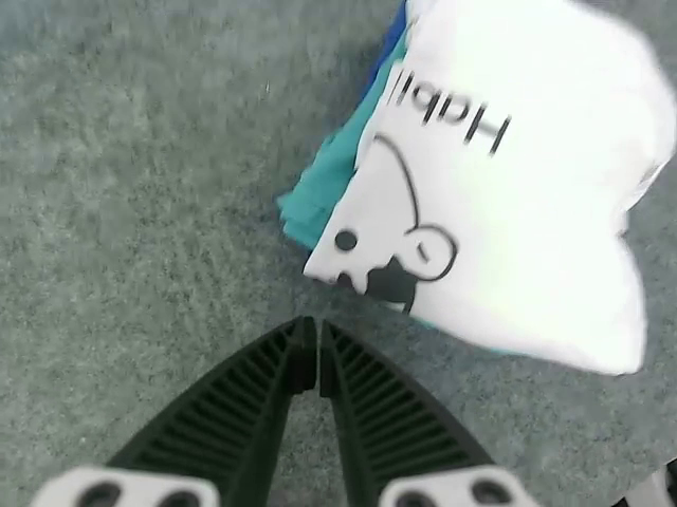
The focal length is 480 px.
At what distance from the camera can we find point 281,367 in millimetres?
113

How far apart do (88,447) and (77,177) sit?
0.134 metres

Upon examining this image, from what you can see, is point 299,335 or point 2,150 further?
point 2,150

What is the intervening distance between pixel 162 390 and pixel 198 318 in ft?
0.126

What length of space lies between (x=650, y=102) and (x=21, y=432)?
0.341 metres

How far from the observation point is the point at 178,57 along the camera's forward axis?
266 mm

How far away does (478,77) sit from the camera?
0.221 metres

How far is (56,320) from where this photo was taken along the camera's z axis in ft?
0.777

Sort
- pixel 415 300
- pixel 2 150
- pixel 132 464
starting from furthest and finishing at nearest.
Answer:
pixel 2 150
pixel 415 300
pixel 132 464

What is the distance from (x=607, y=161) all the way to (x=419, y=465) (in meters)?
0.194

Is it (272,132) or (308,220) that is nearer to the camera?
(308,220)

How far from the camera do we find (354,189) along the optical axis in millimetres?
214

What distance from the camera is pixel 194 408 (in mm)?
95

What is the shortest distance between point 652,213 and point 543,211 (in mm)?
150

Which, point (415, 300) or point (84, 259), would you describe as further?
point (84, 259)

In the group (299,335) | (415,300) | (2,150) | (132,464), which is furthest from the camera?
(2,150)

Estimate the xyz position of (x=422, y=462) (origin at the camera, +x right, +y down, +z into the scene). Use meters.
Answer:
(0.013, 0.036, 0.083)

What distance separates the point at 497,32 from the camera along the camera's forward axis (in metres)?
0.221

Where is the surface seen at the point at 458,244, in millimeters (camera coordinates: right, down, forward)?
(48, -4, 207)

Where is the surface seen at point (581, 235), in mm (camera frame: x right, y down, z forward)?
(104, -9, 214)

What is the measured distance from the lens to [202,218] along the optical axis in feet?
0.842

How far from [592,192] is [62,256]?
25.8 centimetres

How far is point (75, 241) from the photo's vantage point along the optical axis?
0.244 metres
